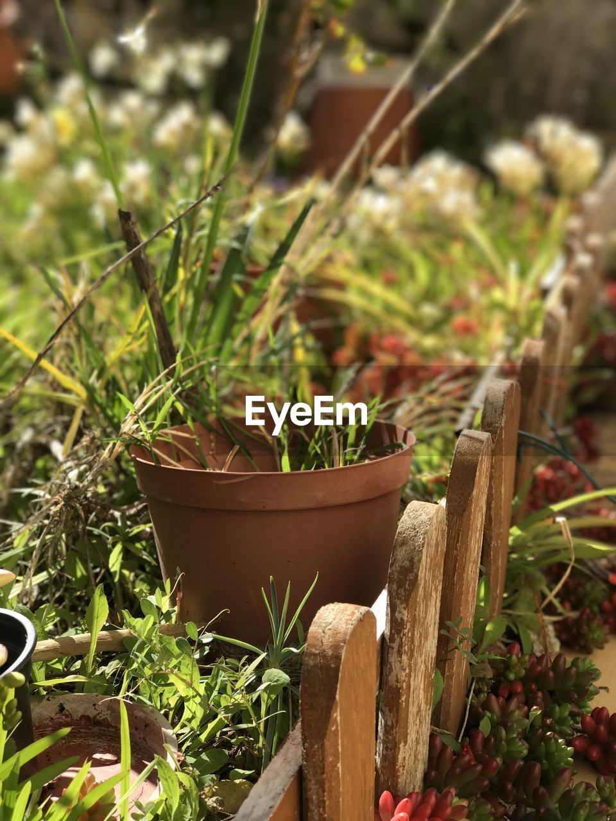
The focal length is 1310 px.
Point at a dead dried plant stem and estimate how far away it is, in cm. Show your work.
Pixel: (149, 287)
Endpoints: (120, 208), (172, 364)
Size in the image = √((172 − 120)² + (364 − 208)²) = 164 px
Physical size ≈ 10.6 cm
Distance = focal length × physical size ÷ size in the image = 1310 × 10.6 ÷ 164 = 84.7 cm
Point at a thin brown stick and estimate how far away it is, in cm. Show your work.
Pixel: (101, 642)
Endpoints: (32, 653), (205, 624)
Size in the image = √((205 − 32)² + (653 − 624)²) = 175 px
Physical size ≈ 9.7 cm
Distance = focal length × physical size ÷ size in the image = 1310 × 9.7 ÷ 175 = 72.6 cm
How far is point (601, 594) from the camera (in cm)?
92.1
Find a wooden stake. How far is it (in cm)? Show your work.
Pixel: (461, 566)
Endpoints: (448, 730), (473, 430)
Size in the image = √((473 − 448)² + (730 − 430)²) = 301 px
Physical size ≈ 16.8 cm
Distance = focal length × physical size ÷ size in the image = 1310 × 16.8 ÷ 301 = 73.1 cm
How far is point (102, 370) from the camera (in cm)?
91.5
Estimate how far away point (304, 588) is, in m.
0.75
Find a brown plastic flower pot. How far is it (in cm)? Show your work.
Pixel: (271, 528)
Endpoints: (155, 533), (396, 521)
Size in the image = √((396 − 155)² + (533 − 521)²) = 241 px
Physical size ≈ 13.6 cm
Distance = focal length × physical size ÷ size in the image = 1310 × 13.6 ÷ 241 = 73.9 cm
